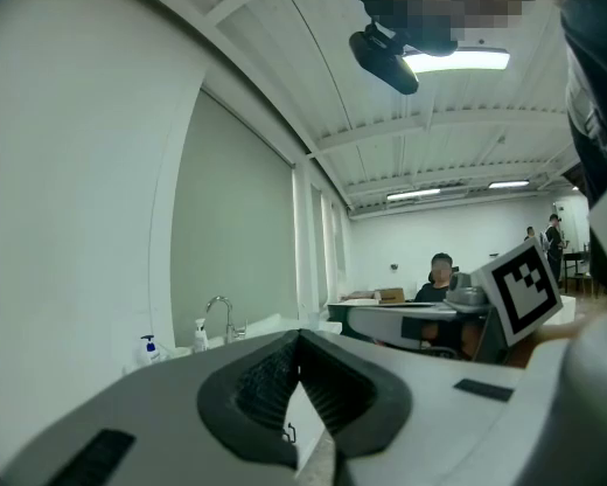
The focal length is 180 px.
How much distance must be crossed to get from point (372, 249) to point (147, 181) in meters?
4.696

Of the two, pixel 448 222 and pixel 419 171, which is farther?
pixel 448 222

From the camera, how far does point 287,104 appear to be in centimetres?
147.3

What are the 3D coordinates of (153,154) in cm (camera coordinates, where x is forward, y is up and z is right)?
(57.9, 38.8, -65.2)

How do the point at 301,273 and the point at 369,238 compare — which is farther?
the point at 369,238

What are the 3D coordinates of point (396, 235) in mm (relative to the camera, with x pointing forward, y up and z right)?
(4325, 202, 2433)

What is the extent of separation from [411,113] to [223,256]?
2.565 meters

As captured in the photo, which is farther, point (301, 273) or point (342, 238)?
point (342, 238)

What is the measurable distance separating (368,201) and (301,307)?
335.1cm

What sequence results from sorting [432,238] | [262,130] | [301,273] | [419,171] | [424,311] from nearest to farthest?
[424,311] < [262,130] < [301,273] < [419,171] < [432,238]

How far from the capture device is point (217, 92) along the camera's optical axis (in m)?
1.049

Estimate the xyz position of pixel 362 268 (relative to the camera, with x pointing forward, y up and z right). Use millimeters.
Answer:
(4579, -673, 1584)

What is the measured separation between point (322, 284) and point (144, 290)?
2421 mm

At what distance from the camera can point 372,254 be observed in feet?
14.799

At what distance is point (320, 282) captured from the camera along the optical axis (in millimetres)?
2635

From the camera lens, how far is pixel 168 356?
0.491 meters

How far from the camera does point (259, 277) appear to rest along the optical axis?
1.456 meters

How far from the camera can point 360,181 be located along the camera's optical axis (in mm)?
3531

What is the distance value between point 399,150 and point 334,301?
272.2cm

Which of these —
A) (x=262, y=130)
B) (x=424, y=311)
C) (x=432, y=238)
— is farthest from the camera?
(x=432, y=238)

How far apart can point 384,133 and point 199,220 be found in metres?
2.198

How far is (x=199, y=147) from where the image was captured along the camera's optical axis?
98.6 cm

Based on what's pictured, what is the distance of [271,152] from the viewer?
1823mm
